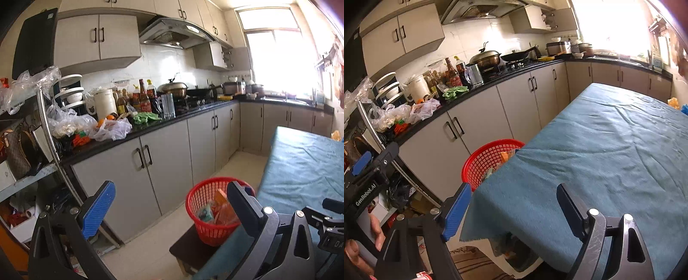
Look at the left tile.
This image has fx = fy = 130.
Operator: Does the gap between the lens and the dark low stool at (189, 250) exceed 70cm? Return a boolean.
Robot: False
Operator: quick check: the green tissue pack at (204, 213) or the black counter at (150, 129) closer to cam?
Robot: Going with the green tissue pack.
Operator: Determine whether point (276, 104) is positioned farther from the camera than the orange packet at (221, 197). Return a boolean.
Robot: True
